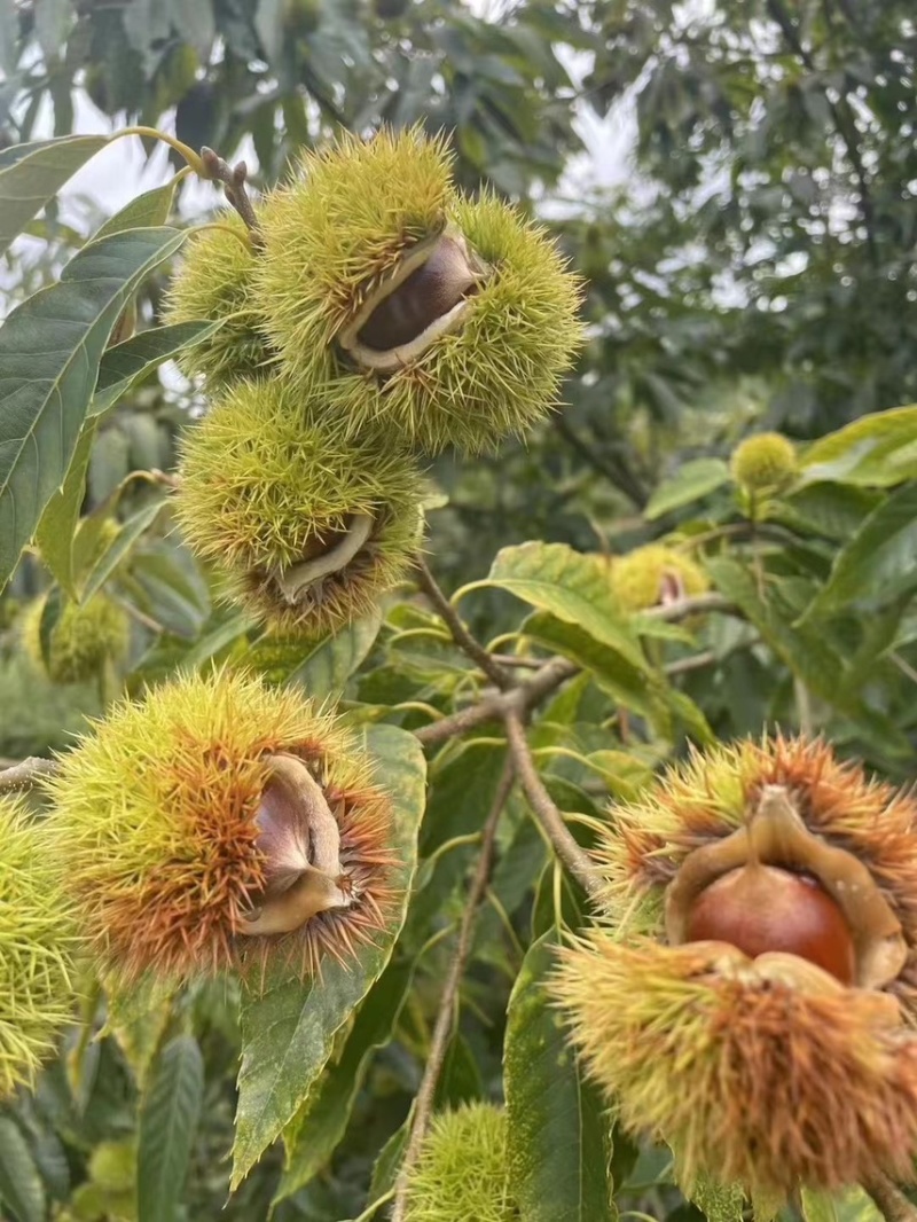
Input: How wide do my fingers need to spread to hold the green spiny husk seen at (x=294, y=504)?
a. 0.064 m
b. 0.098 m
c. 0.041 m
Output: a
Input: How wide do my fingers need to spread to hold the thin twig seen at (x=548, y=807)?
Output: 0.005 m.
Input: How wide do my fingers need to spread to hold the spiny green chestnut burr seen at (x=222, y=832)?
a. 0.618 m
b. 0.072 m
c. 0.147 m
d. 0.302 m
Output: b
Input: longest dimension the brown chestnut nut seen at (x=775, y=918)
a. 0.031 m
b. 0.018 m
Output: a
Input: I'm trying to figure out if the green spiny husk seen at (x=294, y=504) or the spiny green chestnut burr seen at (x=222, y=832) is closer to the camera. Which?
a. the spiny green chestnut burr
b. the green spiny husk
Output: a
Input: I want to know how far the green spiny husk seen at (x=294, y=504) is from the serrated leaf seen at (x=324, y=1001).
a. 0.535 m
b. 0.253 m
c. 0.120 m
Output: c
